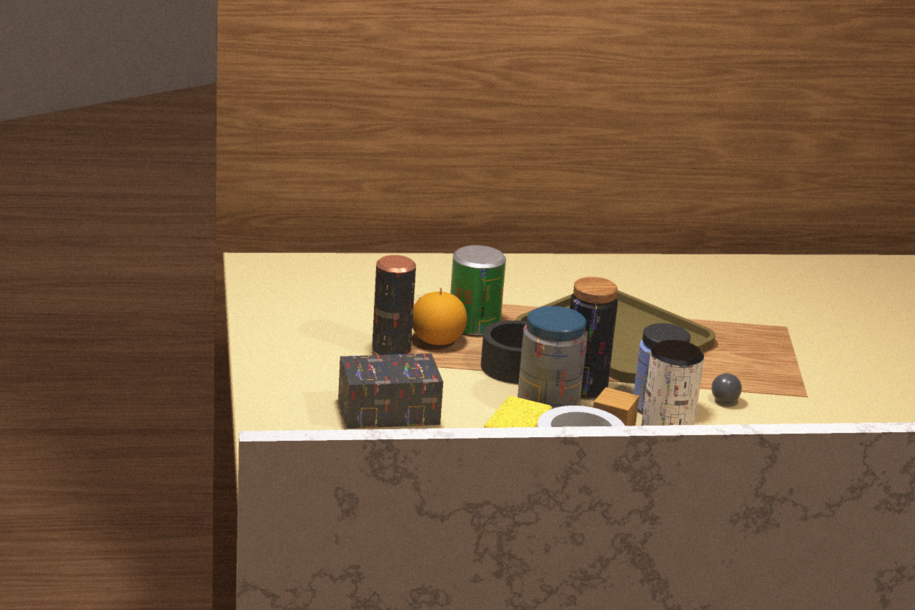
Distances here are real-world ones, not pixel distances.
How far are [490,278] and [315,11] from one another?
0.506 m

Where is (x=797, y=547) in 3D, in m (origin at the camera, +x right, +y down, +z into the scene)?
(0.355, 0.254, 1.800)

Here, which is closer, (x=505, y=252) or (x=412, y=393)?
(x=412, y=393)

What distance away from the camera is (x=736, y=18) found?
264.7 cm

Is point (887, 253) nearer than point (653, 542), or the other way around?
point (653, 542)

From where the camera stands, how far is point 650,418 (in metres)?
2.144

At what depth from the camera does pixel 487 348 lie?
228.5cm

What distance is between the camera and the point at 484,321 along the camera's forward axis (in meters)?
2.392

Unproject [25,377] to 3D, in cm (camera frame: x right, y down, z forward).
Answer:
(-98.6, 16.6, 392.9)

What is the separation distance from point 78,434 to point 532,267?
145.7 centimetres

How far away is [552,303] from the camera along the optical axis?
97.89 inches

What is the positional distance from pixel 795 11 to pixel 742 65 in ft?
0.375

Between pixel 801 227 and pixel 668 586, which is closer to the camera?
pixel 668 586

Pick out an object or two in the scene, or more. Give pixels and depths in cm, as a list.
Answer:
- can (479,286): 236.7 cm
- jar (552,356): 215.5 cm

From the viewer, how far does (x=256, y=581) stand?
172.0 cm

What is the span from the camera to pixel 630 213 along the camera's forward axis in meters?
2.761

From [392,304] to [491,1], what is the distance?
0.559m

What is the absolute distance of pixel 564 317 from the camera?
7.151 feet
